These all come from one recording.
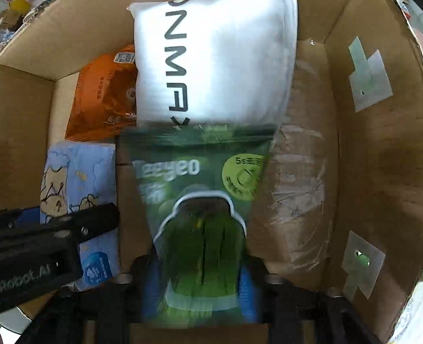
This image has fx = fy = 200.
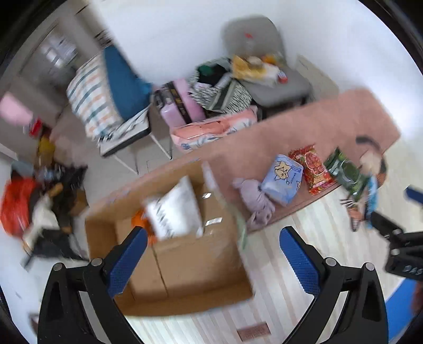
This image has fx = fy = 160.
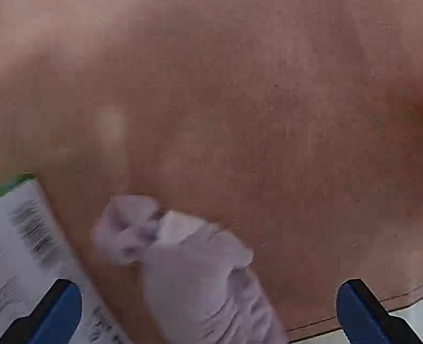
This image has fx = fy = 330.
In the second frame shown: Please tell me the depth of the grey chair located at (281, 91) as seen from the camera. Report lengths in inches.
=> About 29.7 inches from the camera.
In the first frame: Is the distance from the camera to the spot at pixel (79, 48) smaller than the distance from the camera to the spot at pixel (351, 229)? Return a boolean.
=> False
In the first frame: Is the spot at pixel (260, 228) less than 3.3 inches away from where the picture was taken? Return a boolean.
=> False
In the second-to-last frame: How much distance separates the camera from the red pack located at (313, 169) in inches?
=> Looks like 11.7 inches.
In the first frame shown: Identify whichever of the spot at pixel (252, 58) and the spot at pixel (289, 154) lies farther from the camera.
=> The spot at pixel (289, 154), by depth.
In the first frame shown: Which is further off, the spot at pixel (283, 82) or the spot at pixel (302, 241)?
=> The spot at pixel (302, 241) sits farther back.
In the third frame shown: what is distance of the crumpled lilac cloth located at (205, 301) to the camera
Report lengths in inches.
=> Its depth is about 4.5 inches.
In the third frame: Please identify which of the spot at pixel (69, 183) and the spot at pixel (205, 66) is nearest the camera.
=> The spot at pixel (205, 66) is in front.
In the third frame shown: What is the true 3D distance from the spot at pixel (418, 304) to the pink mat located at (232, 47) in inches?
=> They're about 6.2 inches apart.
